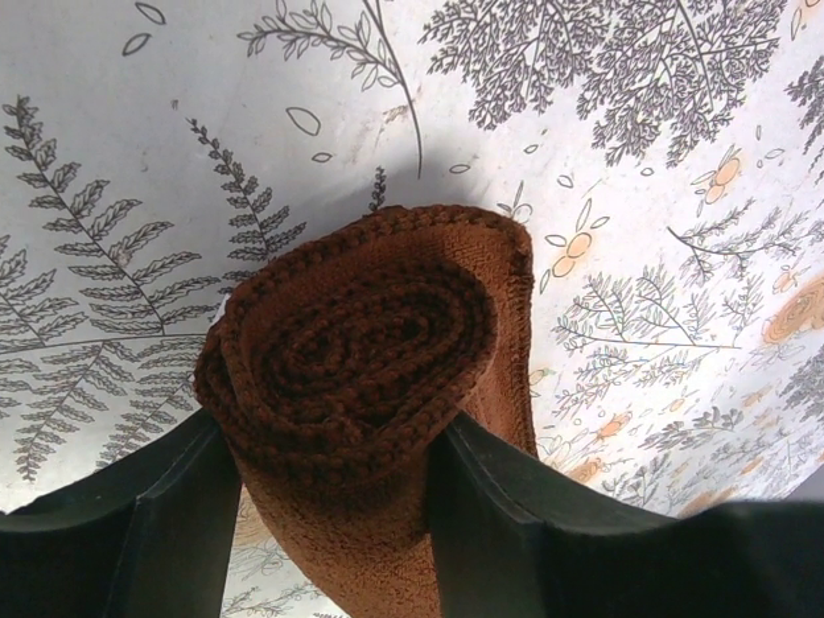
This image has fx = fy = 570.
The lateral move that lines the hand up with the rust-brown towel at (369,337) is 1 centimeter right.
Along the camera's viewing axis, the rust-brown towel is 13 centimeters out.
